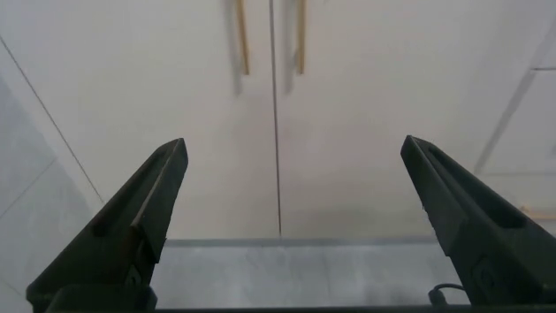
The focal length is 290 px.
What's the z-distance of pixel x=457, y=118 from the camera? A rough figure will do.
Answer: 0.53 m
What's the z-distance of pixel x=182, y=223 from the camera? A rough figure will do.
Answer: 0.71 m
What's the z-distance of pixel x=70, y=11 from the camera? A rough figure will do.
Answer: 0.40 m
What's the z-distance of pixel x=544, y=209 from the camera? A rough figure will do.
Answer: 0.72 m
What's the z-distance of pixel x=477, y=100 from the camera? A rough figure will do.
Answer: 0.50 m
What's the z-distance of pixel x=86, y=58 from the camera? A rough figure will do.
Answer: 0.44 m
